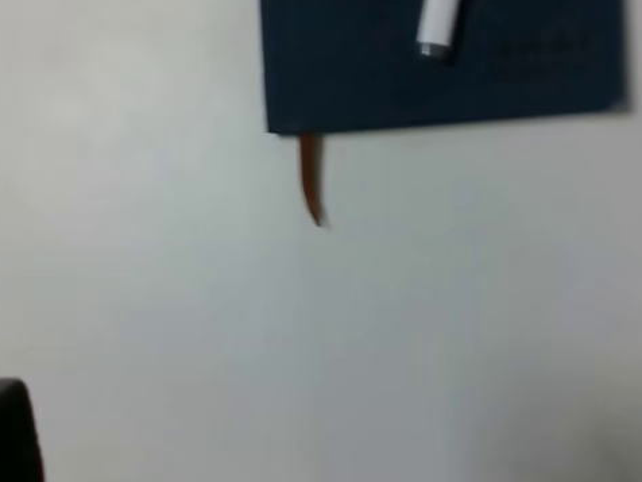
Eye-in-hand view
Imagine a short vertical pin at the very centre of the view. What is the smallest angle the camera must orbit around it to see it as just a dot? Roughly 7 deg.
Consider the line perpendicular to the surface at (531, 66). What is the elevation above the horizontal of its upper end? Roughly 89 deg.
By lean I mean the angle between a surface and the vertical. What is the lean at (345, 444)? Roughly 90 deg.
